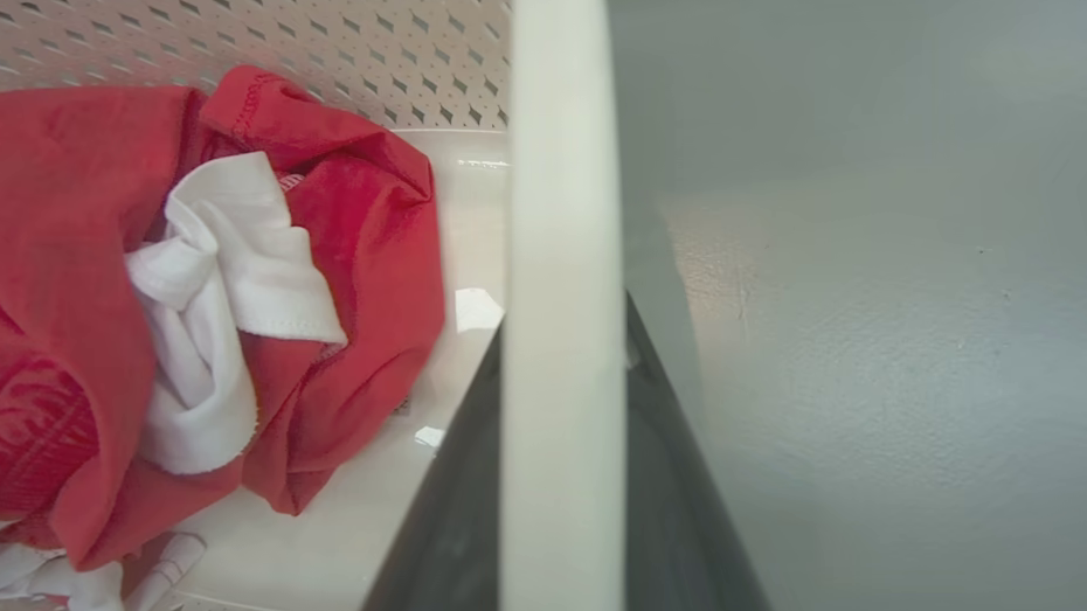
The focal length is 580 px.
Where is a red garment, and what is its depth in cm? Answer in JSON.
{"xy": [6, 185], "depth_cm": 15.3}
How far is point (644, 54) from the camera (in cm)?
22.3
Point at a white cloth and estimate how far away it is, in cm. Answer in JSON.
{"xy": [229, 278], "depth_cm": 16.1}
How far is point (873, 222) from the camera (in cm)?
19.1
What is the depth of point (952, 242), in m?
0.183
